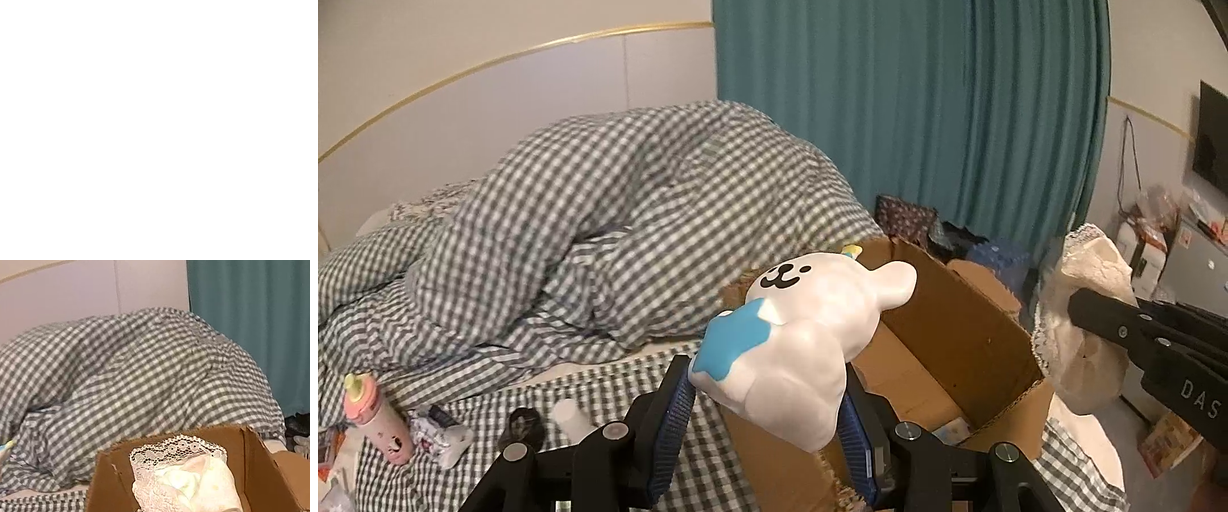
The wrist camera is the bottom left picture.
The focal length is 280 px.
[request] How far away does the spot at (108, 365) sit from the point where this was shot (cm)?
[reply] 60.7 cm
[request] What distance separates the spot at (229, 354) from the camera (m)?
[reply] 0.664 m
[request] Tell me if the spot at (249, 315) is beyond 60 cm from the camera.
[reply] yes
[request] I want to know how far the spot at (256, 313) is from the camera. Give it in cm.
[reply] 141.1 cm
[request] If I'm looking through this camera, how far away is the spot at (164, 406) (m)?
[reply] 0.550 m
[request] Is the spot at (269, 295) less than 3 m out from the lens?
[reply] yes
